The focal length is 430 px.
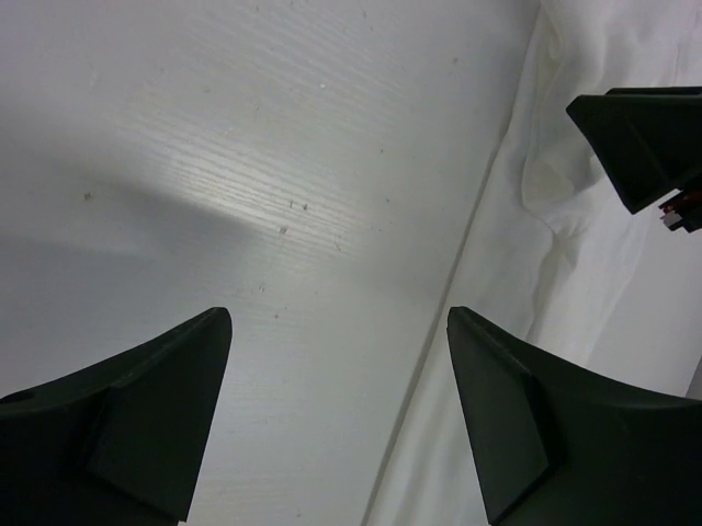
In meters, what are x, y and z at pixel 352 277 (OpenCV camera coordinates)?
(-0.001, 0.005, 0.242)

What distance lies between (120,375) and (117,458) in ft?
0.053

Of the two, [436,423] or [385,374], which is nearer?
[385,374]

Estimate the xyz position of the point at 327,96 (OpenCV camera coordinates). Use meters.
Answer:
(-0.013, -0.084, 0.209)

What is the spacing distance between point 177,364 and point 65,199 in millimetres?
99

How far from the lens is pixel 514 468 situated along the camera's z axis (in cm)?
9.0

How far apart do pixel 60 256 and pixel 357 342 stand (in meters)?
0.155

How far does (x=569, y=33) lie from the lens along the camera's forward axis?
11.67 inches

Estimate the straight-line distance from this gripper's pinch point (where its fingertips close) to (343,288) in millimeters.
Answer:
92

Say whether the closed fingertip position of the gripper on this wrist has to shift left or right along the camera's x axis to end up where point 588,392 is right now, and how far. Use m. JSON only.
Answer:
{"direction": "right", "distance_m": 0.046}

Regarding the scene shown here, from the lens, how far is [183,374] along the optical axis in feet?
0.362

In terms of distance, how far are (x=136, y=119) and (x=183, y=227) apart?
46mm

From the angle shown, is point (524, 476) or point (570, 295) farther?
point (570, 295)

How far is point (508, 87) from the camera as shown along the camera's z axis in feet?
0.904

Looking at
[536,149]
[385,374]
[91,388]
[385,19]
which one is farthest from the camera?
[536,149]

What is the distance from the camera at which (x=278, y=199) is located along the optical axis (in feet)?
0.682

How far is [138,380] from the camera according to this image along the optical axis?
8.7 cm

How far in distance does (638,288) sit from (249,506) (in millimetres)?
431

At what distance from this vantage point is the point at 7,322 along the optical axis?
0.526 feet

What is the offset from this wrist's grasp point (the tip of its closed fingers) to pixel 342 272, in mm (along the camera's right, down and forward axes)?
(0, -14, 89)

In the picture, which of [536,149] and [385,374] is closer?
[385,374]

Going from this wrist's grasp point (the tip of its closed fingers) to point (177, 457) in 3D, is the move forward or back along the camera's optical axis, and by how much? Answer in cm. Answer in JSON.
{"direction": "back", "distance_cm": 4.4}

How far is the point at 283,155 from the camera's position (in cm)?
20.4

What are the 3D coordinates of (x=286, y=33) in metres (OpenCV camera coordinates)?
(-0.030, -0.106, 0.192)

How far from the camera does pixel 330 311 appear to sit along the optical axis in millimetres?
240

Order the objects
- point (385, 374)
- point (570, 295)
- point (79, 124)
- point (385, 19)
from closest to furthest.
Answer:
1. point (79, 124)
2. point (385, 19)
3. point (385, 374)
4. point (570, 295)

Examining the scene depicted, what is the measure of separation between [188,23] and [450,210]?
0.175 metres
